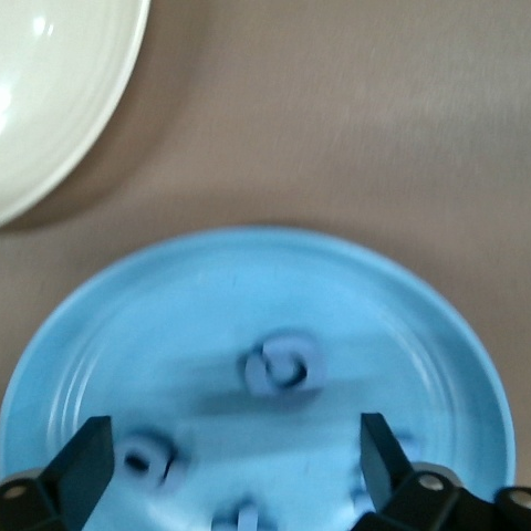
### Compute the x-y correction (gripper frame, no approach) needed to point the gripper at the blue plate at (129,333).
4.3 centimeters to the left, 3.2 centimeters up

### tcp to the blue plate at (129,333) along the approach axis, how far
1.3 centimeters

